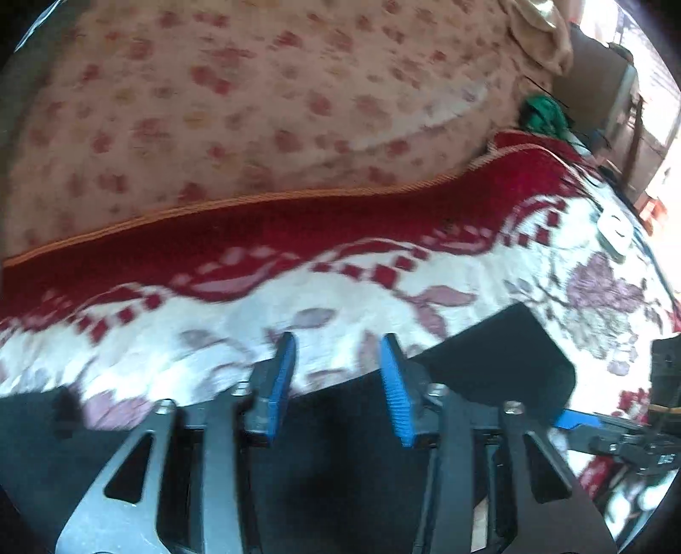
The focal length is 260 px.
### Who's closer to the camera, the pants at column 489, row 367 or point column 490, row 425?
Point column 490, row 425

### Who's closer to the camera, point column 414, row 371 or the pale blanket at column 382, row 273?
Point column 414, row 371

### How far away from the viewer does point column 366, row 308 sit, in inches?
8.3 inches

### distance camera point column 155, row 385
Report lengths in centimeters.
14.4 centimeters

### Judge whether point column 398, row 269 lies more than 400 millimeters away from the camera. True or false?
False

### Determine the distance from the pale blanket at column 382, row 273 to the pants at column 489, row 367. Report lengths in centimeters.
12.9 centimeters

